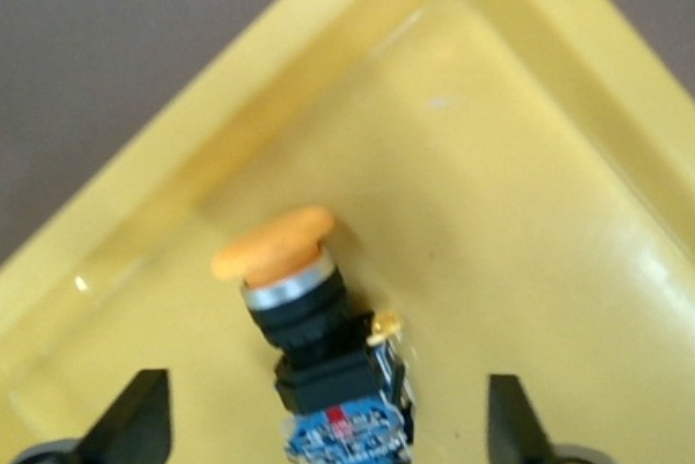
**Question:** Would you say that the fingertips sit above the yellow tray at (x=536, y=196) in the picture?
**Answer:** No.

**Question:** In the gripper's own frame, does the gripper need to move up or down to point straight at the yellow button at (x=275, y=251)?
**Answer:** Up.

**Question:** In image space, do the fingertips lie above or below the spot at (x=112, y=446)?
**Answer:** Above.

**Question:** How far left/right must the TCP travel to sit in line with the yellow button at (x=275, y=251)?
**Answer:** Left 0.7 inches.

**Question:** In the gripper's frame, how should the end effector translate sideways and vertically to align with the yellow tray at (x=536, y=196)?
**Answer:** Right 2.4 inches and up 1.8 inches.

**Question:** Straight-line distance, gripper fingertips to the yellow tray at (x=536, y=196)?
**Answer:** Around 3.4 inches.

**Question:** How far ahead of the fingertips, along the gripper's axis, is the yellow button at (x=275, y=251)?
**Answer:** Around 1.1 inches.

